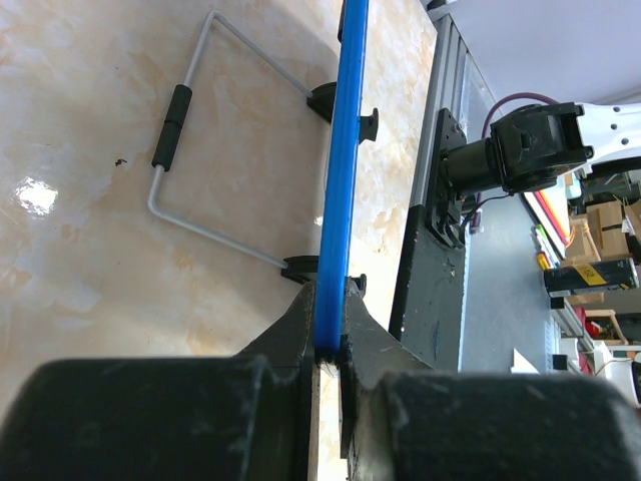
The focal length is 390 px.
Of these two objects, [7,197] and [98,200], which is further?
[98,200]

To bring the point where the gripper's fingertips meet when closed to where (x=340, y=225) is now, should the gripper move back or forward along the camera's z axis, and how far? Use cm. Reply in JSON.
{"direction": "back", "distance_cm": 6.2}

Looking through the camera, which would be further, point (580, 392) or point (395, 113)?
point (395, 113)

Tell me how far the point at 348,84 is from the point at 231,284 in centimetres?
16.5

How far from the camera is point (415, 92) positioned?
49.1cm

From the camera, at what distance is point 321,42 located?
34.5 centimetres

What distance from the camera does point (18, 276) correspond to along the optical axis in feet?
0.520

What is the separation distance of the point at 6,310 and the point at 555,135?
1.487 ft

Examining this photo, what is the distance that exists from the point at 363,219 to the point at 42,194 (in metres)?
0.248

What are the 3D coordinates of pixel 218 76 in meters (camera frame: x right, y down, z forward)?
(-0.069, -0.107, 0.253)

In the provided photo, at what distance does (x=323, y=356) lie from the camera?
3.55 inches

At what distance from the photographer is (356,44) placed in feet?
0.329

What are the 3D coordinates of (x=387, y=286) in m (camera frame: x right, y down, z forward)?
(0.058, 0.043, 0.372)

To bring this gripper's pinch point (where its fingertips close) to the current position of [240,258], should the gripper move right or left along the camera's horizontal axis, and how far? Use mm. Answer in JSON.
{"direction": "left", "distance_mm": 53}

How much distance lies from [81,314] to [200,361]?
0.169 m

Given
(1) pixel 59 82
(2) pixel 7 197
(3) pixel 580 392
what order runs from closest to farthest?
1. (3) pixel 580 392
2. (2) pixel 7 197
3. (1) pixel 59 82

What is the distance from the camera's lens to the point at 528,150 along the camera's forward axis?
398 millimetres

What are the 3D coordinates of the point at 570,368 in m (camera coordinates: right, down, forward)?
(0.472, 0.245, 0.746)

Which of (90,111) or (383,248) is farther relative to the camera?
(383,248)

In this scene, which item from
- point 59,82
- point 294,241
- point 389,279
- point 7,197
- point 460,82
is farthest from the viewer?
point 460,82

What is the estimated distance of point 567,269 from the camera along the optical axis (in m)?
0.726

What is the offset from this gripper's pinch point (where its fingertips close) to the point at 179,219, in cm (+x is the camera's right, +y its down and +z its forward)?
(-8.1, -3.1, 6.5)

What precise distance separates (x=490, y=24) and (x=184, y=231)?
2.120 ft

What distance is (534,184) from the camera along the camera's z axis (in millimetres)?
416

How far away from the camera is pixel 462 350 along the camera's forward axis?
1.492 ft

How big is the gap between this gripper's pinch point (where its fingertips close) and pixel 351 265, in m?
0.186
